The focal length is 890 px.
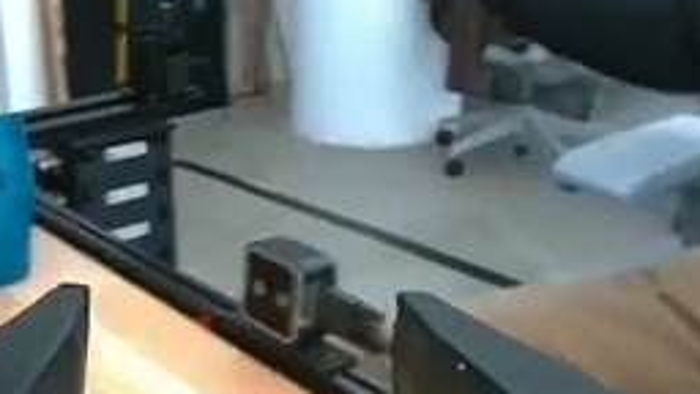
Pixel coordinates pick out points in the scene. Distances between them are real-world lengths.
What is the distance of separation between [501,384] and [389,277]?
2.494 meters

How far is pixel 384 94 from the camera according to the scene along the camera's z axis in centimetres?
362.9

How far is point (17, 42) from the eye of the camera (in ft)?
10.864

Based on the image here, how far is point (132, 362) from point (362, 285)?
6.684 feet

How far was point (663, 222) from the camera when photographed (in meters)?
3.059

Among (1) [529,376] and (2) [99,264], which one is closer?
(1) [529,376]

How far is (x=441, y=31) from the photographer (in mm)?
3426

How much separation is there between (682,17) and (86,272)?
477 mm

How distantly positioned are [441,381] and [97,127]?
809mm

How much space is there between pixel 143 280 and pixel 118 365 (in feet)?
0.366

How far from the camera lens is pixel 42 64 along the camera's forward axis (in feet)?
11.046

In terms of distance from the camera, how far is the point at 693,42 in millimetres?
730

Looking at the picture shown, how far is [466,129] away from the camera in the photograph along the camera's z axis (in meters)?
3.703

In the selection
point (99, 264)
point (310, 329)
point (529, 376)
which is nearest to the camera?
point (529, 376)

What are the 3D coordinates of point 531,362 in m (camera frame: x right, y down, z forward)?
(0.017, 0.016, 0.090)

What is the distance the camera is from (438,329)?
9.6cm

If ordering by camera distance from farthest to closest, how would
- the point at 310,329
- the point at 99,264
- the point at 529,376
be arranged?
1. the point at 99,264
2. the point at 310,329
3. the point at 529,376

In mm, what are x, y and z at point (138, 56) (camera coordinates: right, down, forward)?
(-224, -149, 914)

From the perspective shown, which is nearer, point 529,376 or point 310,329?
point 529,376

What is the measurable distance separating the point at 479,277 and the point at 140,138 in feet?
5.981

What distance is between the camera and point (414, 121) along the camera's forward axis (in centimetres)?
370.3

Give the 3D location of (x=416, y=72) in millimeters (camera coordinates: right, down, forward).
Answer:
(245, -493, 3629)
